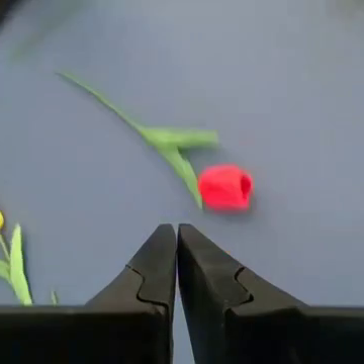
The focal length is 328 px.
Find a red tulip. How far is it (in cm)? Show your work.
Pixel: (224, 189)
Edge pixels: (198, 186), (252, 186)
Size in pixels = 252 − 198 = 54 px
Physical size ≈ 4.3 cm
Depth = focal length × physical size ÷ size in pixels = 328 × 4.3 ÷ 54 = 26.1 cm
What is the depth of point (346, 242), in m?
0.234
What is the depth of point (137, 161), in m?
0.347
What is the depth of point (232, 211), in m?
0.282
